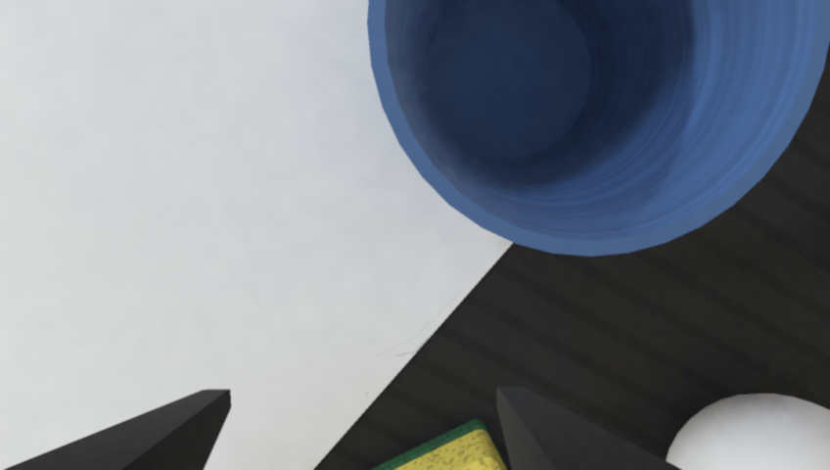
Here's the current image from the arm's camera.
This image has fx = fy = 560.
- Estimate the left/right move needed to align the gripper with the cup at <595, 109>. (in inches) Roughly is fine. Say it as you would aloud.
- three inches to the right
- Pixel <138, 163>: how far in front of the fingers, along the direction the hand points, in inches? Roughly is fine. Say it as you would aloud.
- two inches
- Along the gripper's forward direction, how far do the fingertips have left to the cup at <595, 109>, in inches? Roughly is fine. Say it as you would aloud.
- two inches
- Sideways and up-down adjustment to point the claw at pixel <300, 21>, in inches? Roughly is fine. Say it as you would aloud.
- one inch to the left; four inches up
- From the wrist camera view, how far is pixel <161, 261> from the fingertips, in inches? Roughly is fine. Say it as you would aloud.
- four inches
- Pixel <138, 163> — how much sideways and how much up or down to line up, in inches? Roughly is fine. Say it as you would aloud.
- three inches to the left; two inches up
